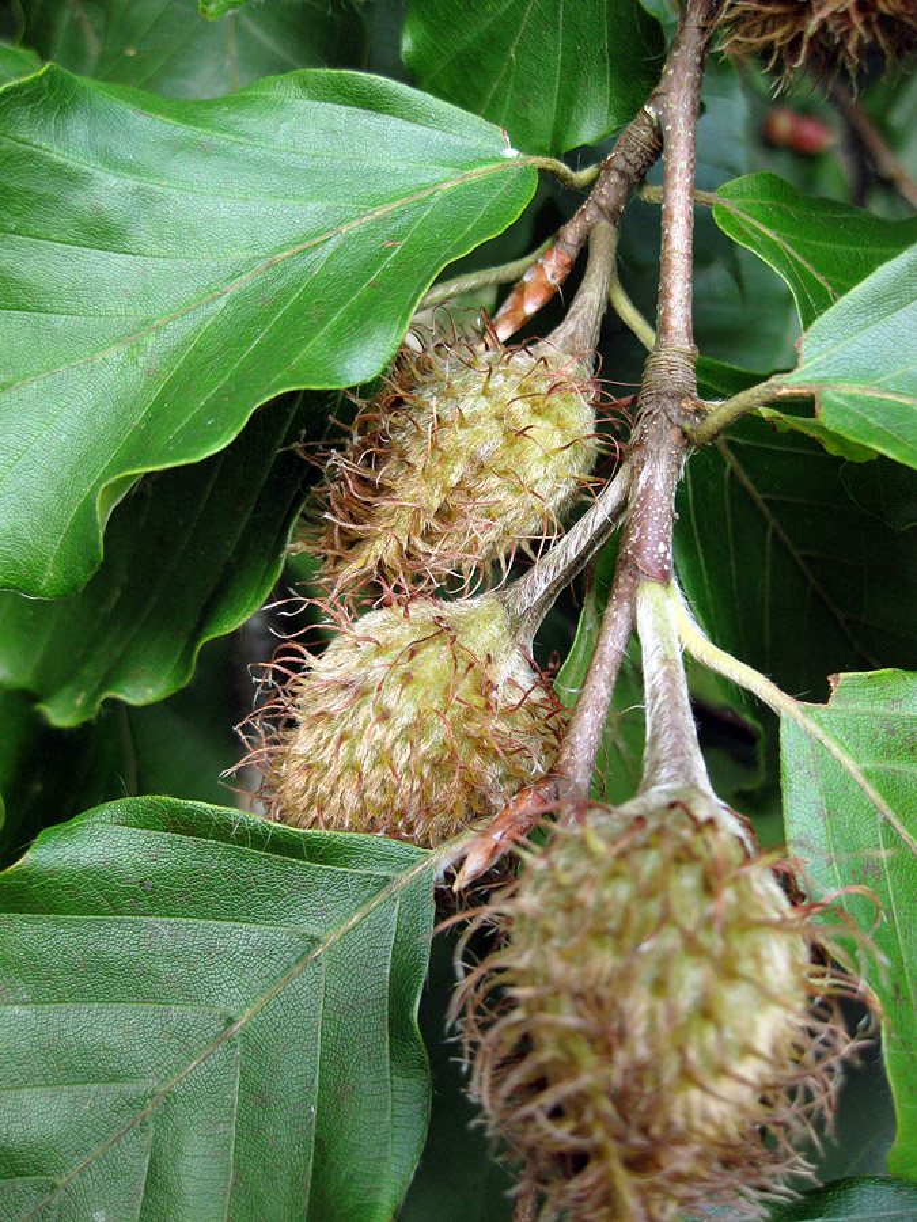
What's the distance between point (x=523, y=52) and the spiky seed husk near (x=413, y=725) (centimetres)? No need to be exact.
6 cm
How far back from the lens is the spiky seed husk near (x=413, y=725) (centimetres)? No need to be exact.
About 11 cm.
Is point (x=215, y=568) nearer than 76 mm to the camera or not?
No
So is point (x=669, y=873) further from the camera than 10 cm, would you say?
No
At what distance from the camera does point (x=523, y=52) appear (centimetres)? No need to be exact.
The camera is 13 cm from point (x=523, y=52).
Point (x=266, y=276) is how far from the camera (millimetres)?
It's about 109 mm away.
